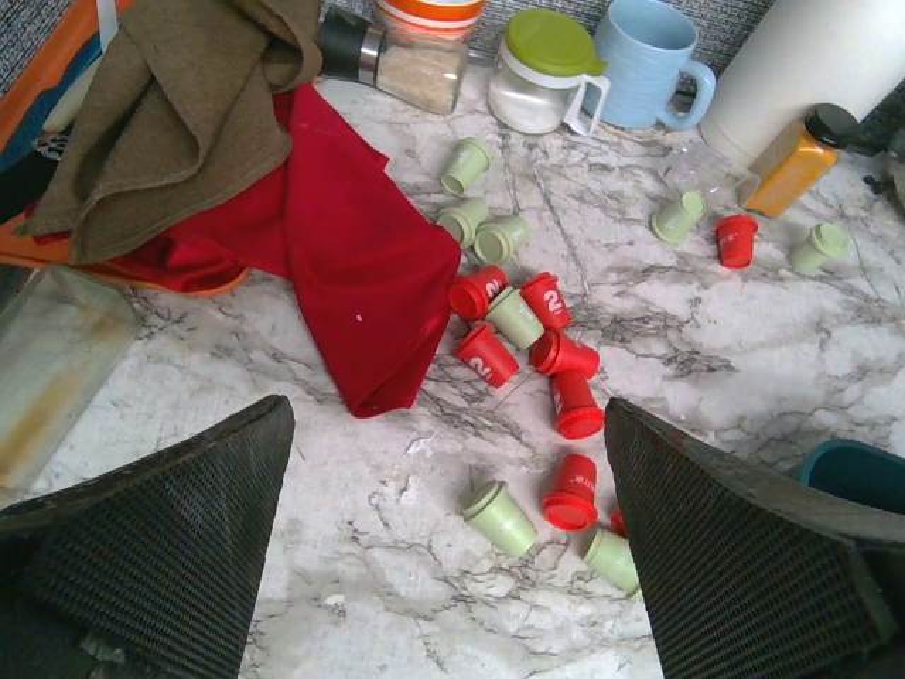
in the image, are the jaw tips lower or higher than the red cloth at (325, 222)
Lower.
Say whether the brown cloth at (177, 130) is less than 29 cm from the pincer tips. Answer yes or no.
No.
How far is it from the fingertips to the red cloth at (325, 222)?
About 29.3 cm.
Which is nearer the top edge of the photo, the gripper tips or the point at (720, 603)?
The gripper tips.
